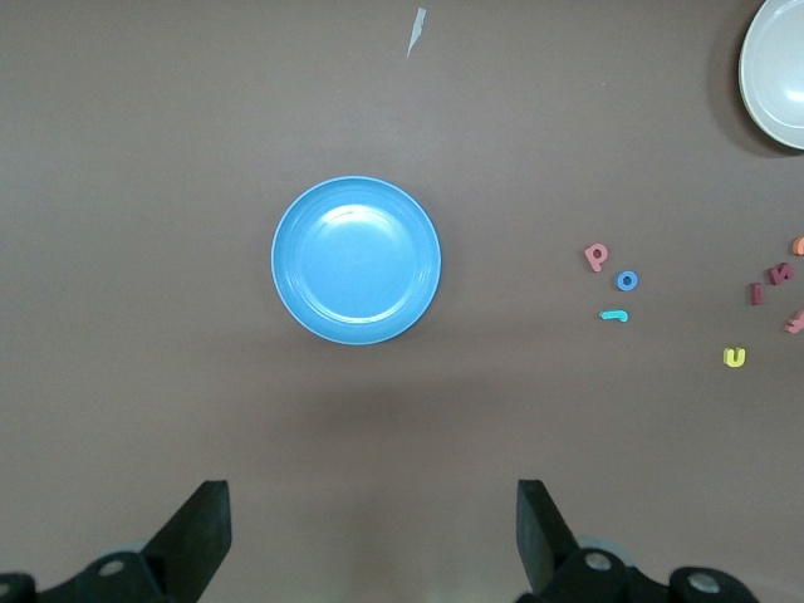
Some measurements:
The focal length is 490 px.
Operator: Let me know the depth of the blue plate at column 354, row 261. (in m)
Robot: 0.589
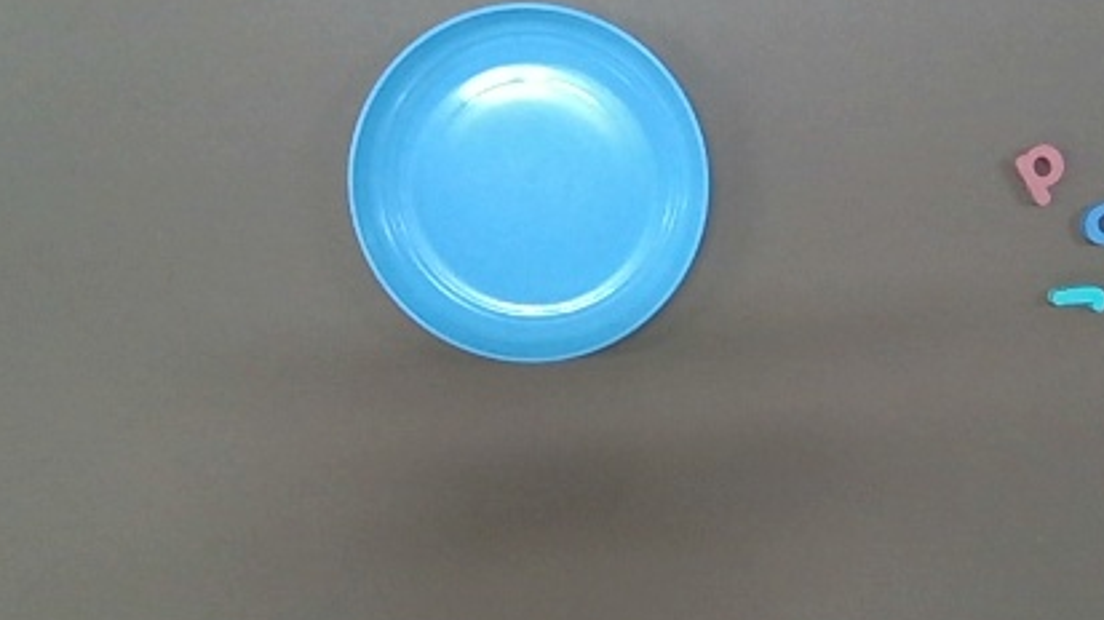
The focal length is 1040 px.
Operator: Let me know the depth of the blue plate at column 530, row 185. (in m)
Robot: 0.588
